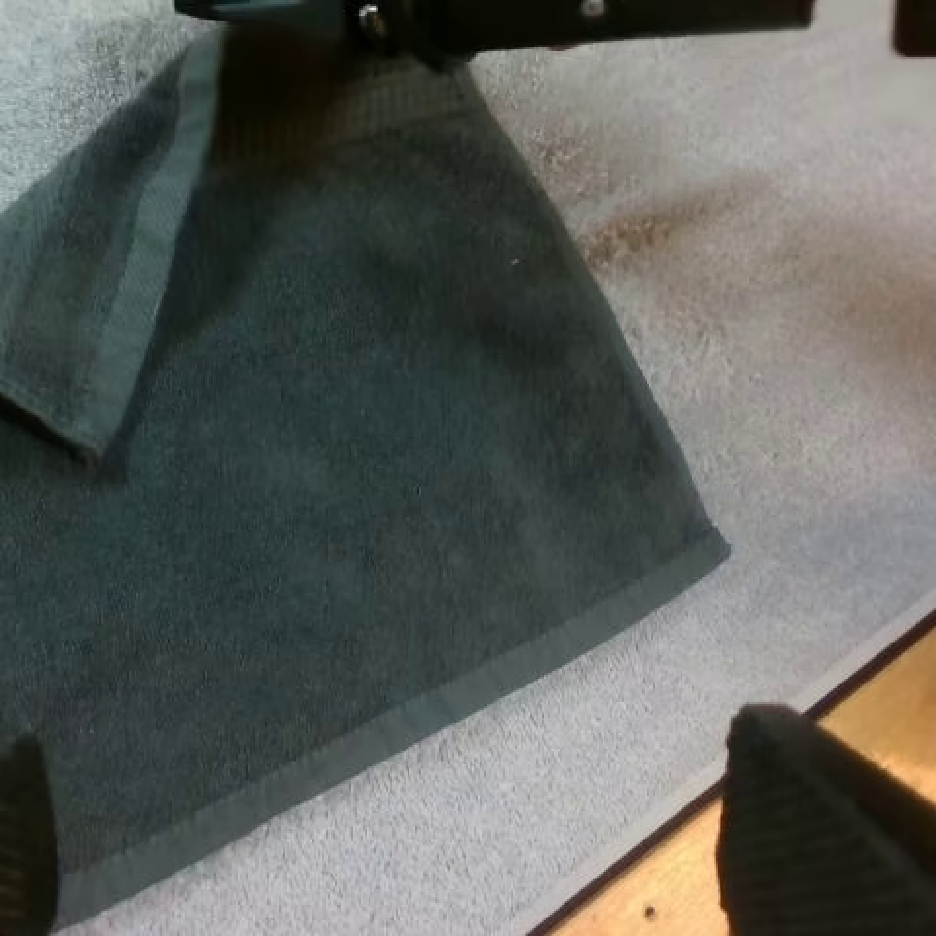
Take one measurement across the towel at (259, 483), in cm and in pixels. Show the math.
Physical span: about 23.3 cm
Edges: (80, 146), (401, 749)
Span in the image = sqrt((401 - 80)^2 + (749 - 146)^2) = 683 px
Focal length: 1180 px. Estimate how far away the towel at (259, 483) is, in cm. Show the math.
Depth = focal length * physical span / span in the image = 1180 * 23.3 / 683 = 40.3 cm
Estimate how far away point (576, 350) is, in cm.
46.4
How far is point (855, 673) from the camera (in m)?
0.473
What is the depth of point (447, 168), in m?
0.460
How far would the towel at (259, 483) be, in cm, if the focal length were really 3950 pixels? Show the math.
Depth = focal length * physical span / span in the image = 3950 * 23.3 / 683 = 134.8 cm
